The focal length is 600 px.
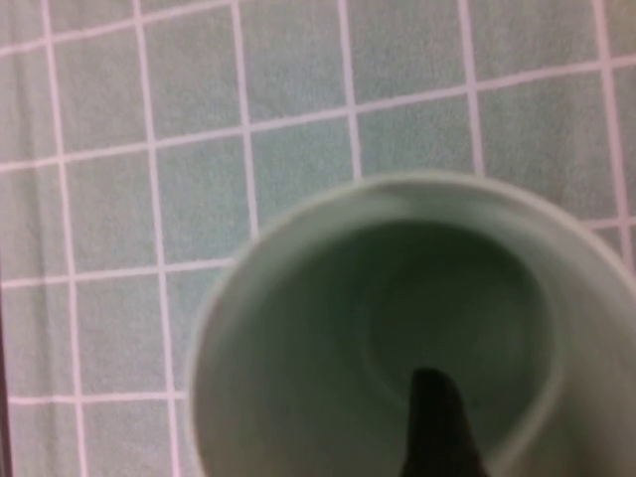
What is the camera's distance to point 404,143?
206 mm

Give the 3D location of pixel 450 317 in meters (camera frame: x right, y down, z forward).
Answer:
(0.046, 0.023, 0.197)

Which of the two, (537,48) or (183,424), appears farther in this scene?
(183,424)

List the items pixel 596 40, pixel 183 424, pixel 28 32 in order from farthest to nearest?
pixel 28 32
pixel 183 424
pixel 596 40

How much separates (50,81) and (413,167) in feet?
0.508

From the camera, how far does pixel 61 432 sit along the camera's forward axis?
24.7 cm

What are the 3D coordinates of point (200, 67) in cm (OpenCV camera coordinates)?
(-4.2, -6.9, 23.0)

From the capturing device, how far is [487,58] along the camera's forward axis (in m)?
0.199

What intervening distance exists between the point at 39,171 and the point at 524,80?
7.52 inches

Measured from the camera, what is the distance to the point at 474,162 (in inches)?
7.86

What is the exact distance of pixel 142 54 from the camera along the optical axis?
237mm

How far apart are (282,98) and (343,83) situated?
0.076ft

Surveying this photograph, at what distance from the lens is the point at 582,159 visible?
190 mm

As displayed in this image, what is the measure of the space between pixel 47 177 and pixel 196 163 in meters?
0.068

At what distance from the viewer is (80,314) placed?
0.244 m

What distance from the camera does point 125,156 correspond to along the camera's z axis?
0.239 metres

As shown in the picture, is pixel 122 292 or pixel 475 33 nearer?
pixel 475 33

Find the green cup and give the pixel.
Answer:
[328, 329]
